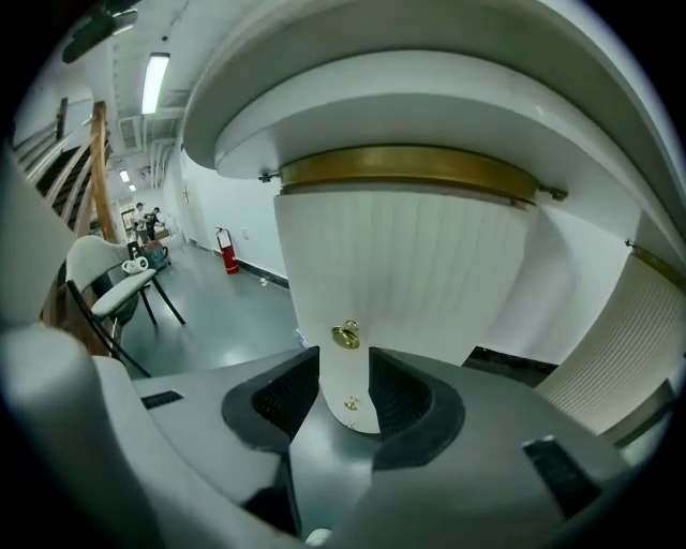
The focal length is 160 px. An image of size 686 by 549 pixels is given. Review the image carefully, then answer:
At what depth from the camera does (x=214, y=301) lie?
3.570 feet

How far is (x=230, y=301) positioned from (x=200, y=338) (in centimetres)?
37.1

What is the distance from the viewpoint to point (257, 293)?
118.8 centimetres

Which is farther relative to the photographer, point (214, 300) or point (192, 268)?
point (192, 268)

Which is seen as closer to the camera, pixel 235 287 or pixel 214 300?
pixel 214 300

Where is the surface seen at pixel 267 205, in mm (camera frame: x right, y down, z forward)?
(-497, -443, 970)

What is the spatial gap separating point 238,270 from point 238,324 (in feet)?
2.845

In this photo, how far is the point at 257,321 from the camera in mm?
924

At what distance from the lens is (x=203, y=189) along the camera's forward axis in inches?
59.82

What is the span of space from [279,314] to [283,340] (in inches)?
8.41

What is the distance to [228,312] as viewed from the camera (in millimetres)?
983

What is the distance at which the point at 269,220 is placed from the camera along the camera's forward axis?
101.9 cm

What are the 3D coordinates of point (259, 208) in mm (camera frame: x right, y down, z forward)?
(-582, -450, 1026)

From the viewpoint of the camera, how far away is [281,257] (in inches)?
43.73

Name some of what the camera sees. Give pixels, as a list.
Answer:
- drawer [407, 268]

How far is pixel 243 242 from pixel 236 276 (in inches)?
13.80

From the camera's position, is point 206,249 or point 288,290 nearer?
point 288,290

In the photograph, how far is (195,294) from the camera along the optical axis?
117.1cm
